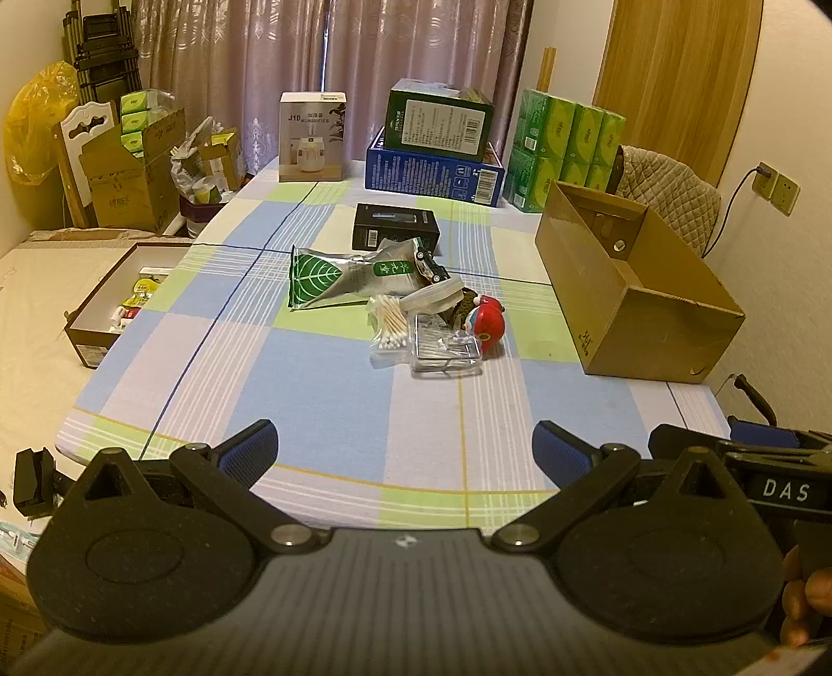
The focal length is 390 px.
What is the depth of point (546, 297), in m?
0.558
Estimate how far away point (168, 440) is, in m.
0.300
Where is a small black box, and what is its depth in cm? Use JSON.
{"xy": [377, 221], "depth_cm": 57.2}
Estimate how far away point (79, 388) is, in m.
0.591
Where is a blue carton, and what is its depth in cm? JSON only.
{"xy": [391, 170], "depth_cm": 74.0}
